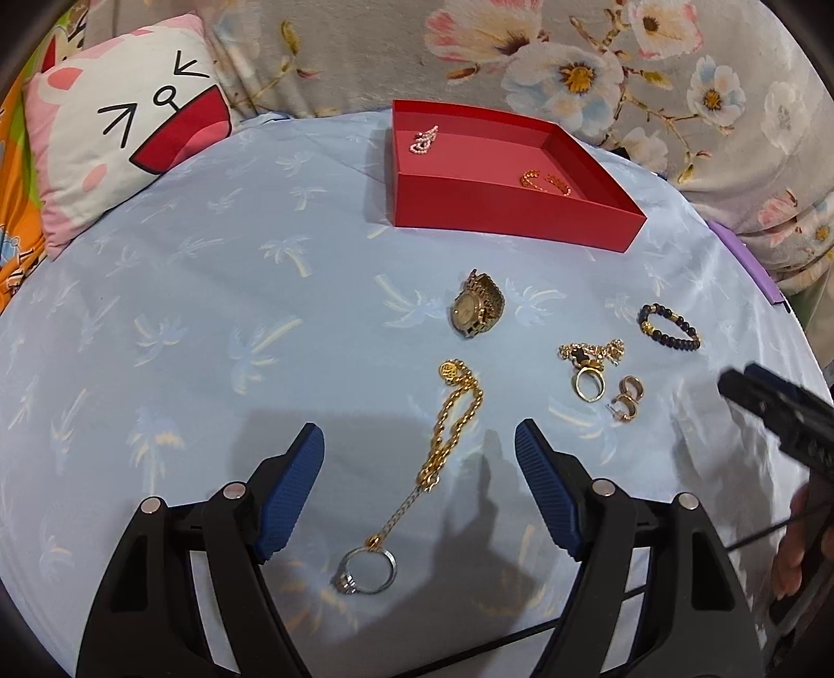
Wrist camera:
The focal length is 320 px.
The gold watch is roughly 2.7 centimetres across.
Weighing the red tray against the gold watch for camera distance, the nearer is the gold watch.
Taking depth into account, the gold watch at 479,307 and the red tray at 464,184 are 10.7 centimetres apart.
